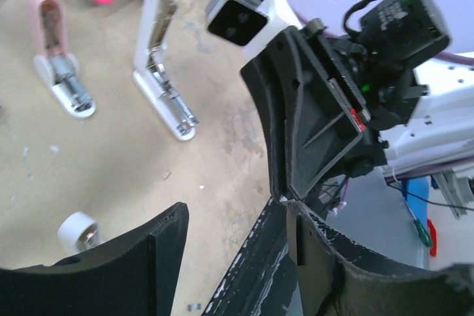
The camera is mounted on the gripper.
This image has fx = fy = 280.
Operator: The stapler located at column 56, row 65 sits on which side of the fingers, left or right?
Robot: Left
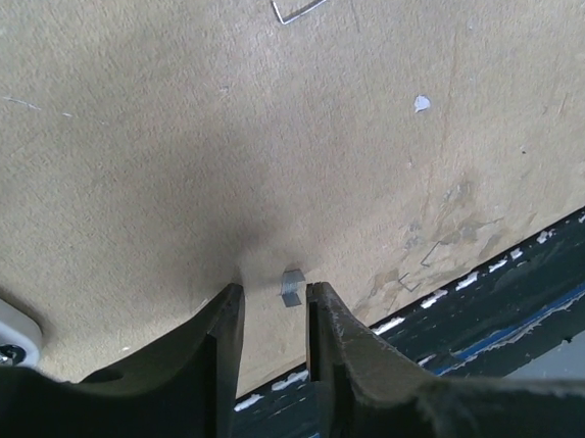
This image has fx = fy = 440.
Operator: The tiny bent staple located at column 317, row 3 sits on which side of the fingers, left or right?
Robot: Right
